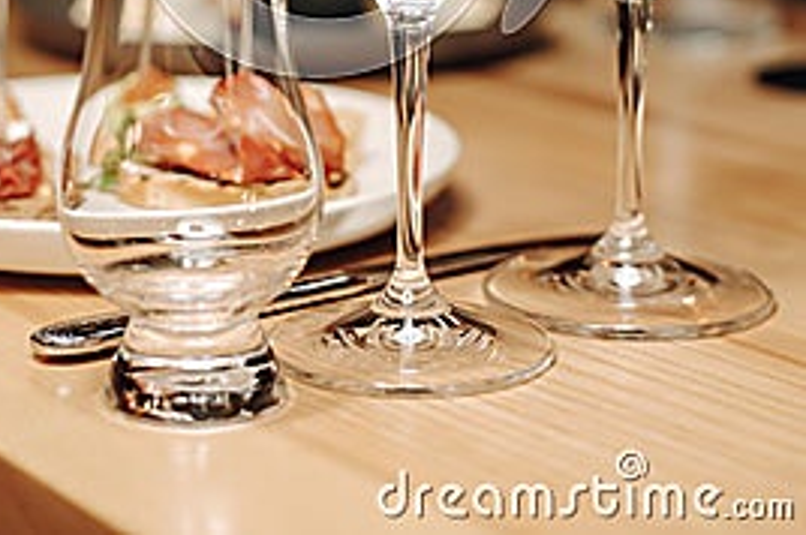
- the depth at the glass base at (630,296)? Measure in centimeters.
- Approximately 105.5 centimeters.
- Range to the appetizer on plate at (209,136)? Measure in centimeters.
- Approximately 95.8 centimeters.
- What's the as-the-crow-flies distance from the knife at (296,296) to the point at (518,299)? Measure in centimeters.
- Approximately 6.4 centimeters.
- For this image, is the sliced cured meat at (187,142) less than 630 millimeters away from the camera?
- No.
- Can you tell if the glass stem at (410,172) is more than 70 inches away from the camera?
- No.
